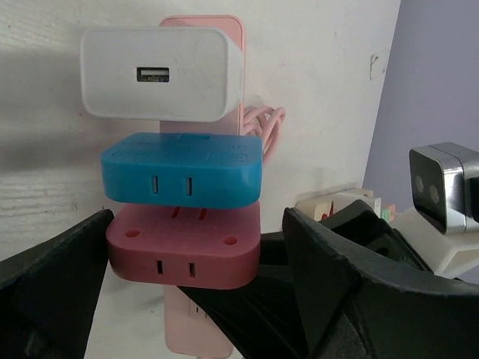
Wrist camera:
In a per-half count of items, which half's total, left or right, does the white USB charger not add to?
Right
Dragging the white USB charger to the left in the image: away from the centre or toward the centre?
Away from the centre
